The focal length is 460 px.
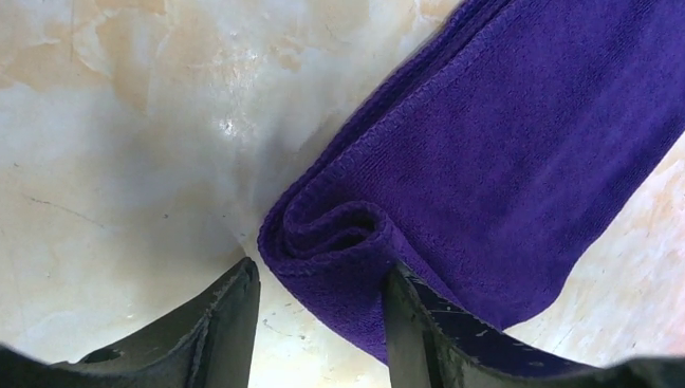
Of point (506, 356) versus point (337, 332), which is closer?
point (506, 356)

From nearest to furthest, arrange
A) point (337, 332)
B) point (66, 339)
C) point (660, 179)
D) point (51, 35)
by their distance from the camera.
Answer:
point (51, 35) → point (66, 339) → point (337, 332) → point (660, 179)

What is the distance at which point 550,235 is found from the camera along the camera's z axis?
221 mm

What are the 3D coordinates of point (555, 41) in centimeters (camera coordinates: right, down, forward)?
(8.2, -5.9, 18.2)

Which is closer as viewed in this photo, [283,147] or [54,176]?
[54,176]

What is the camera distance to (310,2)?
12.9 centimetres

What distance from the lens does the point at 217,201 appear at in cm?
13.5

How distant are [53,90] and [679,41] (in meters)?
0.26

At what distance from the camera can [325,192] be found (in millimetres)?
145

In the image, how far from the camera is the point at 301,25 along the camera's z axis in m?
0.13

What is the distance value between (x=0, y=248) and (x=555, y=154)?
0.20 metres

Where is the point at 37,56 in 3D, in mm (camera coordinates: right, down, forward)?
(-67, -30, 97)

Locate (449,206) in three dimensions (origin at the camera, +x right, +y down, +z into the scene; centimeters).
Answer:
(4.1, 0.5, 17.7)

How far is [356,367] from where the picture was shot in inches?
8.00

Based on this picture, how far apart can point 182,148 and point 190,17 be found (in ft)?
0.11

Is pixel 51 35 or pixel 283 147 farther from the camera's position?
pixel 283 147

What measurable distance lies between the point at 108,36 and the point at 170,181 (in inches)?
1.56

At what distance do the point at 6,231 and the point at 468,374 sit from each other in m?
0.11

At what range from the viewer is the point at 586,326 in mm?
336

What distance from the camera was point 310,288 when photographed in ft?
0.47

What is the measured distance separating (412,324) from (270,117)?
7.3 cm

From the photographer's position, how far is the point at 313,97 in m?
0.14

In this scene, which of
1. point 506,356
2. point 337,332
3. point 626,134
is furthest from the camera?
point 626,134
